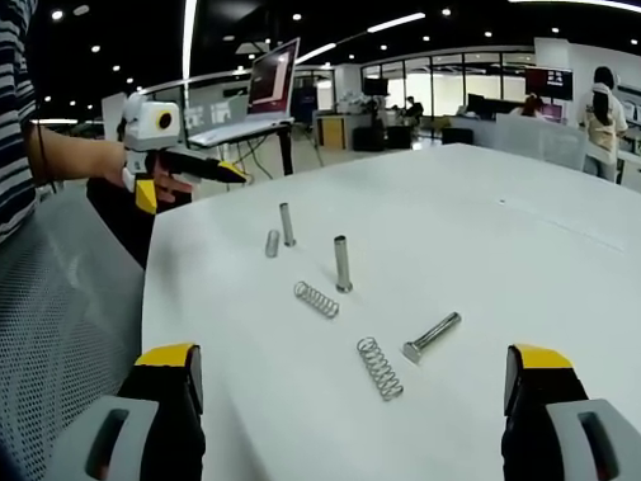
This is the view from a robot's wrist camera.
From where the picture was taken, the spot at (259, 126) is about 69.6 cm away.
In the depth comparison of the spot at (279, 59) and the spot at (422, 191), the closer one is the spot at (422, 191).
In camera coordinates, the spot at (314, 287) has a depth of 27.8 cm.
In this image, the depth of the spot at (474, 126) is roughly 366.6 cm.
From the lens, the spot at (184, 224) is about 49.6 cm away.
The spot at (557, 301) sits 18.7 cm from the camera.
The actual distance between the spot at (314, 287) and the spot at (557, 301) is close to 26.1 cm.
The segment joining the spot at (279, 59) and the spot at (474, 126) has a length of 422.7 cm.
